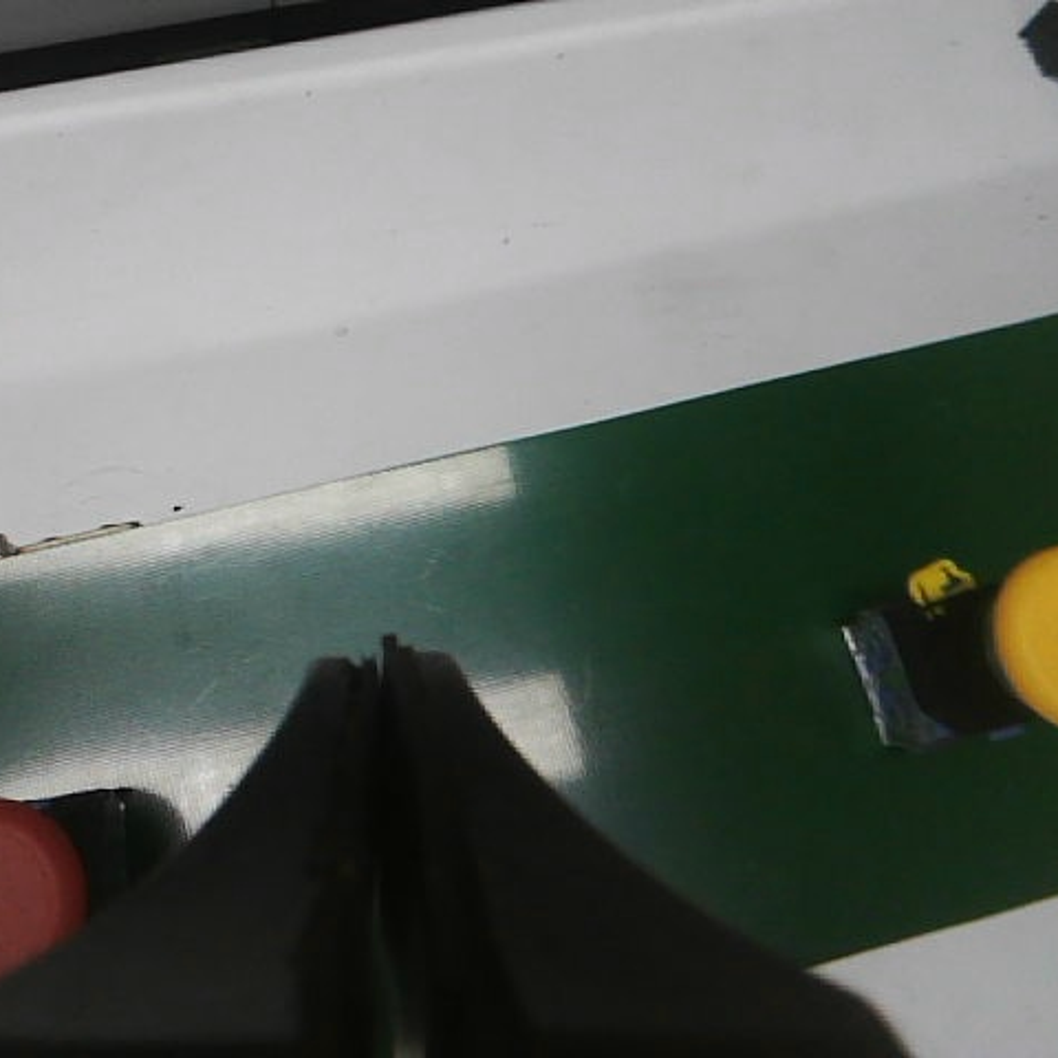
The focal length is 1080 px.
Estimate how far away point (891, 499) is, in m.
0.29
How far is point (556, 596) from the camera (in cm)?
28.3
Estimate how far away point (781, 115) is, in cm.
39.9
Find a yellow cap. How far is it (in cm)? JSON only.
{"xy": [1037, 607], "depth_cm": 21.2}
